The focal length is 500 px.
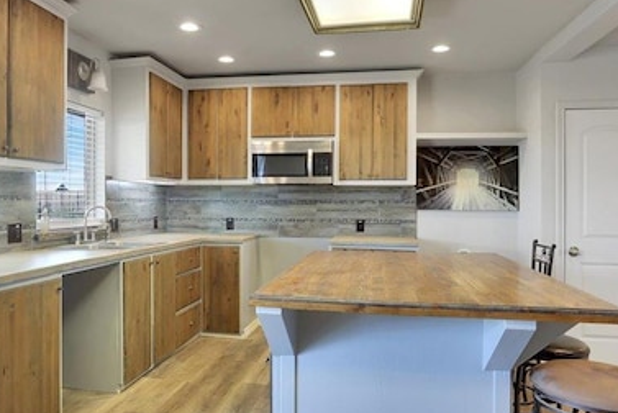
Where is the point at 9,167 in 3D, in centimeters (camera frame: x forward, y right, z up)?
(257, -160, 21)

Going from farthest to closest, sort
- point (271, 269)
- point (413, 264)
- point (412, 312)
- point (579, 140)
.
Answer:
point (271, 269)
point (579, 140)
point (413, 264)
point (412, 312)

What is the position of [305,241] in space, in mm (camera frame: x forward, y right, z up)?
(5014, -48, -350)

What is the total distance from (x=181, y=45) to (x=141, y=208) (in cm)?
161

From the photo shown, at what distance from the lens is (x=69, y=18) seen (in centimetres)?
323

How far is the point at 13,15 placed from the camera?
247 cm

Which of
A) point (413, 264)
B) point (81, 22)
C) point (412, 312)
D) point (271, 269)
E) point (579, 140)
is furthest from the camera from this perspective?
point (271, 269)

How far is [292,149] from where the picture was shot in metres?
4.68

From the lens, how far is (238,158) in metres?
4.78

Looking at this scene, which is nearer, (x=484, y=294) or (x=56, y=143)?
(x=484, y=294)

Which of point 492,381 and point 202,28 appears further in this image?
point 202,28

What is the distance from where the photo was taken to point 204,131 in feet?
15.9

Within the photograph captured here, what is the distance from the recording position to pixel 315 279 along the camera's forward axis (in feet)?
6.80

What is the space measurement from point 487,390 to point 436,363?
0.67 feet

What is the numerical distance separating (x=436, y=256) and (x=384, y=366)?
1.18 meters

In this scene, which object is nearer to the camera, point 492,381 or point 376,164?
point 492,381

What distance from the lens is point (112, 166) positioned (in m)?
4.06

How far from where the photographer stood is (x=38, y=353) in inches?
90.3

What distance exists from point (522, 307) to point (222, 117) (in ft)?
12.2

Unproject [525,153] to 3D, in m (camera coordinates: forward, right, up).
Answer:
(4.55, 1.85, 0.46)

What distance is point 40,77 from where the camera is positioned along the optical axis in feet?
8.79

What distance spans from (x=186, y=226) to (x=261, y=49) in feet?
6.82

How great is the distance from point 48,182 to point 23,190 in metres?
0.31
